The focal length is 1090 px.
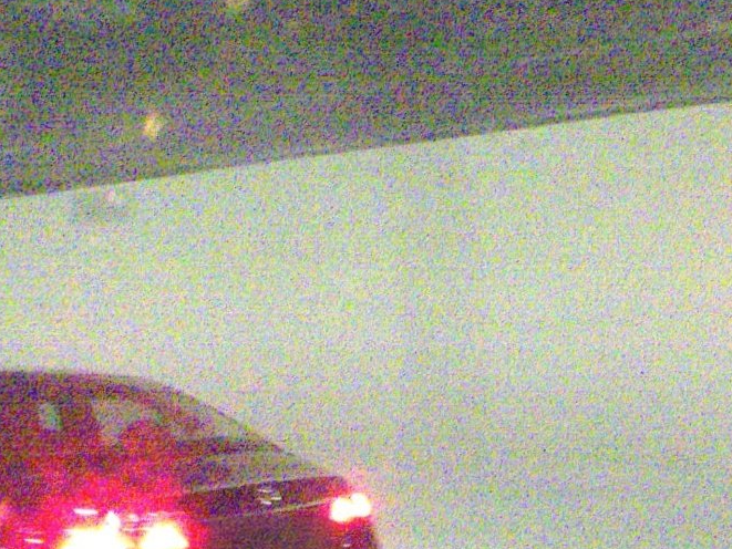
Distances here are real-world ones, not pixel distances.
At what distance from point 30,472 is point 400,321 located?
472 cm

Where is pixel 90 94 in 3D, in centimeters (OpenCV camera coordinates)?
(-234, -149, 1012)

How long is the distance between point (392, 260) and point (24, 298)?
4710 millimetres

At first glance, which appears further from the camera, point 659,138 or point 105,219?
point 105,219

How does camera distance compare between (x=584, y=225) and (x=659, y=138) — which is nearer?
(x=659, y=138)

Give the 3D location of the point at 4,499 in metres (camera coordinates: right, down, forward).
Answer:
(-1.24, 0.77, 4.02)

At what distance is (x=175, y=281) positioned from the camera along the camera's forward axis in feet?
33.2

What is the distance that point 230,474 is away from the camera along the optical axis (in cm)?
402

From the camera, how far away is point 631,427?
706 centimetres

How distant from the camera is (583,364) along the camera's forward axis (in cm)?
739

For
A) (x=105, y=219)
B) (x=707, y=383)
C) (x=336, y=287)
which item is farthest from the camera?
(x=105, y=219)

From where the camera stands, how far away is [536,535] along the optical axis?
734 cm

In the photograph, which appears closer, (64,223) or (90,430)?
(90,430)

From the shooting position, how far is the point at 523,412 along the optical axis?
7.66 meters

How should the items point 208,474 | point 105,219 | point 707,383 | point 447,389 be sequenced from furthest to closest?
1. point 105,219
2. point 447,389
3. point 707,383
4. point 208,474

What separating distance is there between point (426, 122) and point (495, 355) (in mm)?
1704

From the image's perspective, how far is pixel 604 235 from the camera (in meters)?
7.27

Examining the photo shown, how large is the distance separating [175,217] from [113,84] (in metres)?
1.18

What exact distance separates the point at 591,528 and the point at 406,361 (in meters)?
2.04

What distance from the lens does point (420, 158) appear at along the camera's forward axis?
8.15m

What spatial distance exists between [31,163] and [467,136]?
5039 mm

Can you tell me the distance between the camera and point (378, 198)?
850cm

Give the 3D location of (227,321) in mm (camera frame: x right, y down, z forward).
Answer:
(-1150, 405, 9698)
